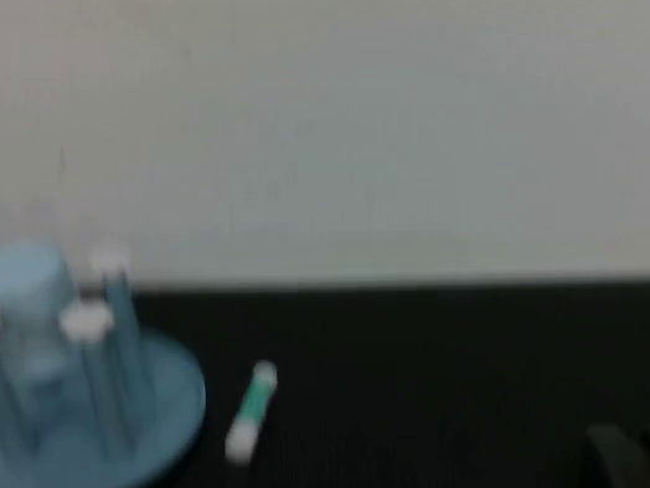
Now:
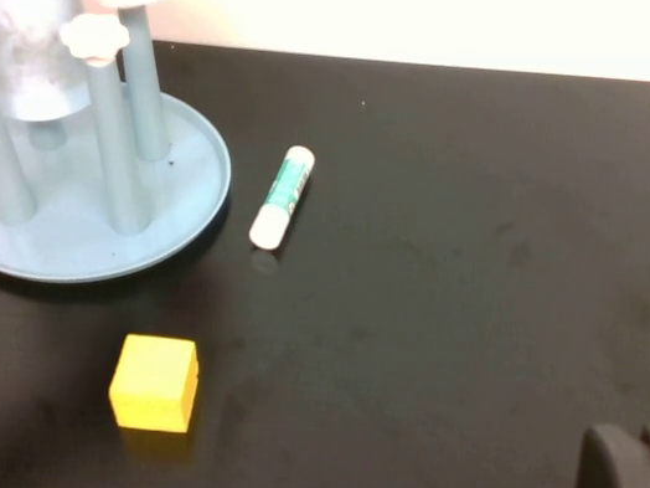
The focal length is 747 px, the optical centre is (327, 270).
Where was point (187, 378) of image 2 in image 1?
out of view
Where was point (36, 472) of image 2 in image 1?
out of view
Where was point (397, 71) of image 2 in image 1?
[345, 287]
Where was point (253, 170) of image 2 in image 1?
[225, 391]
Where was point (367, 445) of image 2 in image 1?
out of view
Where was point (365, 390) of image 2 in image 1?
out of view
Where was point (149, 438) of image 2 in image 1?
out of view
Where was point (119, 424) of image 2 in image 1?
out of view
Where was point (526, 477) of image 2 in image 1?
out of view
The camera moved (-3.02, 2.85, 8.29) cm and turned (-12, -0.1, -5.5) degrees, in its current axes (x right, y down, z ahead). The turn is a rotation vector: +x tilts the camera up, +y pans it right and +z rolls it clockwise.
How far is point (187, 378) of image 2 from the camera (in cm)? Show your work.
Match in image 1: out of view, so can't triangulate
Estimated depth ≈ 34.4 cm
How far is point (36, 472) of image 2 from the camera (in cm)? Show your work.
Match in image 1: out of view, so can't triangulate
Estimated depth ≈ 33.3 cm
